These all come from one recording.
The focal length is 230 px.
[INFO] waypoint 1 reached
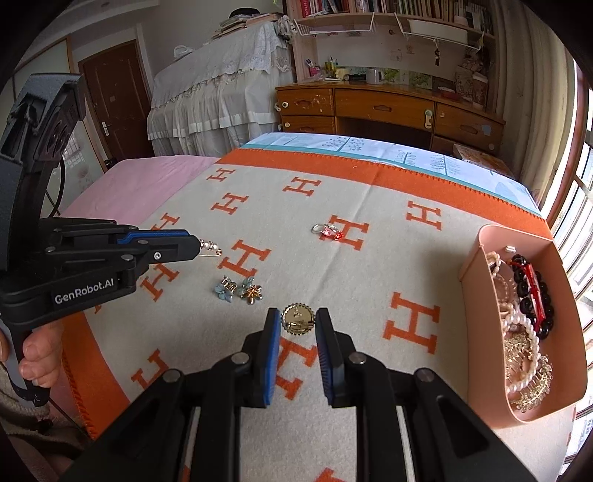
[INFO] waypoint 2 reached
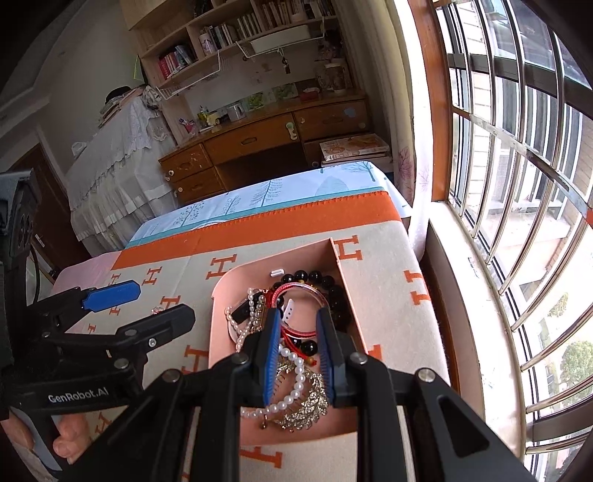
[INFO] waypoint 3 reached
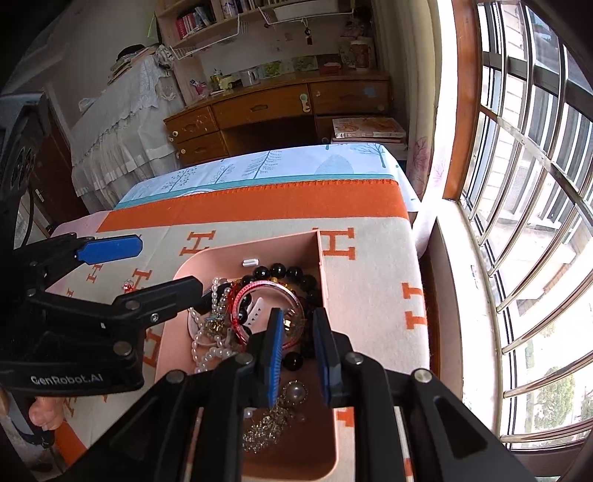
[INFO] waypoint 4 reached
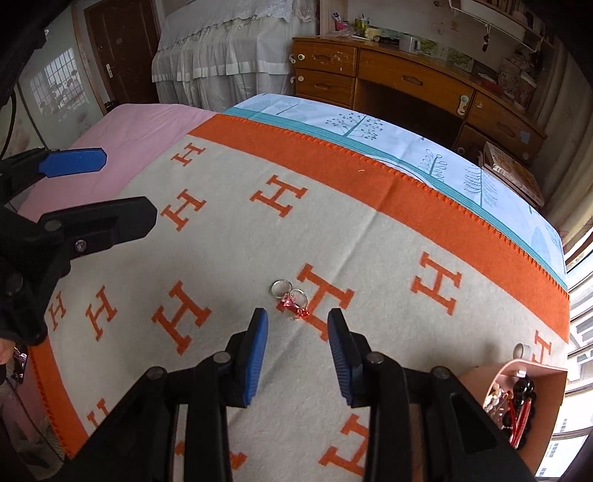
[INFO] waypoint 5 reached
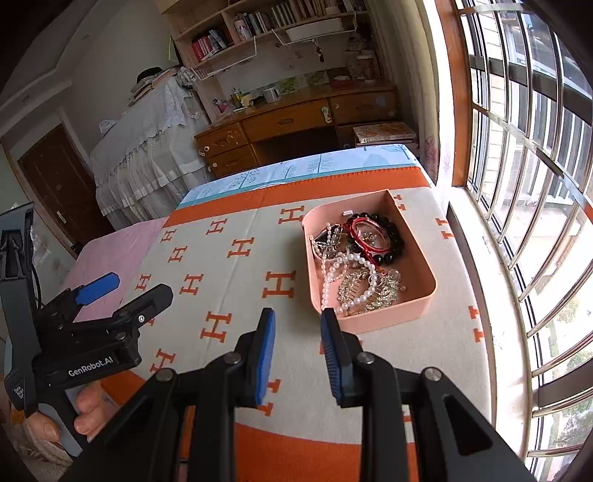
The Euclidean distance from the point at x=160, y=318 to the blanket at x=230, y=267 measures 16.2 cm.
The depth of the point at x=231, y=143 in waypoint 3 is 109.6 cm.
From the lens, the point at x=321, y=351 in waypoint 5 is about 23.2 cm away.
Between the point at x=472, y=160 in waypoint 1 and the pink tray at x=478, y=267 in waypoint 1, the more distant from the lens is the point at x=472, y=160 in waypoint 1.
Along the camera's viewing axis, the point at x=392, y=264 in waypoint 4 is 18.0 cm out.
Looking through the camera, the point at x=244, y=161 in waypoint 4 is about 25.7 cm away.
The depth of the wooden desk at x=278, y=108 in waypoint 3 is 87.1 cm.
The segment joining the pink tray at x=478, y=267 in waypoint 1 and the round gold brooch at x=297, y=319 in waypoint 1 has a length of 15.4 cm.
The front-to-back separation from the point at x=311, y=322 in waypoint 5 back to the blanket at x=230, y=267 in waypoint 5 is 10.8 cm.
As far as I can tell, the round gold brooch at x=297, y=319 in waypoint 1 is 12.1 cm from the camera.
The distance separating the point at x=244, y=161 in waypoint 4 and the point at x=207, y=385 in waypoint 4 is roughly 25.4 cm.
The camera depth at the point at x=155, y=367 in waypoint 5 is 27.4 cm.
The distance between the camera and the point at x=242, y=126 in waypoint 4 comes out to 30.9 cm.
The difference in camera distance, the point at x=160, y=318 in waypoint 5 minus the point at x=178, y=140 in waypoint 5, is -85.7 cm.
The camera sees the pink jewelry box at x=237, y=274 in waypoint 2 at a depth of 24.1 cm.
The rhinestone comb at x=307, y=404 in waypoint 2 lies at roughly 14.9 cm from the camera.
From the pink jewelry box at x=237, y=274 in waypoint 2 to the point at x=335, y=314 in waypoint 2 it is 11.3 cm.
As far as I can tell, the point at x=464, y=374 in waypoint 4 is 12.4 cm from the camera.
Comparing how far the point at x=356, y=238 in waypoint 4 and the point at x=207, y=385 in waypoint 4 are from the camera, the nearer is the point at x=207, y=385 in waypoint 4.
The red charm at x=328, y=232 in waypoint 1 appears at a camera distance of 24.2 cm.
